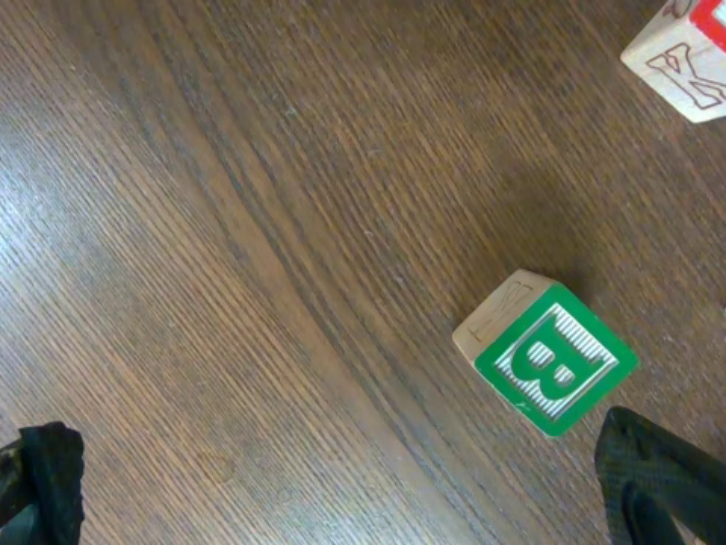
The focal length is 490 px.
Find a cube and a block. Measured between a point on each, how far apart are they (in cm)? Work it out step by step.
Cube: pixel (533, 339), depth: about 15.7 cm
Block: pixel (719, 52), depth: about 14.5 cm
Offset across the image: about 10.1 cm
Depth offset = 15.7 - 14.5 = 1.2 cm
Distance = sqrt(offset across the image^2 + depth offset^2) = sqrt(10.1^2 + 1.2^2) = 10.2 cm
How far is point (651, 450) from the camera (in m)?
0.070
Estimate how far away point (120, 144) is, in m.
0.185
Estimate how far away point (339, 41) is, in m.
0.175
